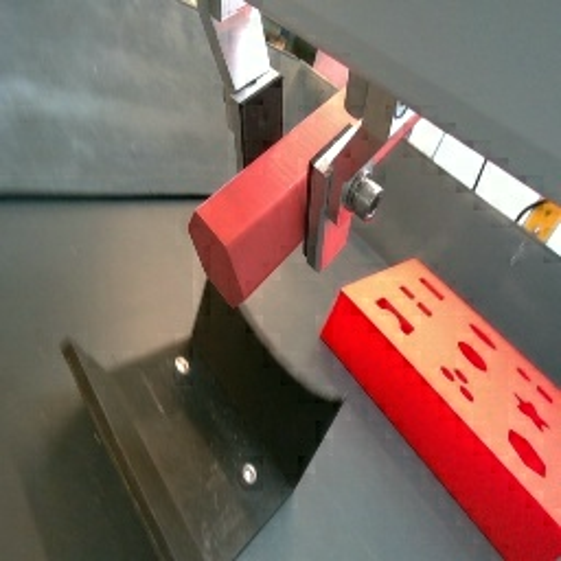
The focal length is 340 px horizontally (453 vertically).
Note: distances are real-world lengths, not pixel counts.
As the crow flies, point (356,364) to point (255,264) is 25.3 centimetres.
Between point (255,264) and point (257,406), the one closer to the camera is point (255,264).
From point (257,406) to point (535,259) it is 47.1 centimetres.
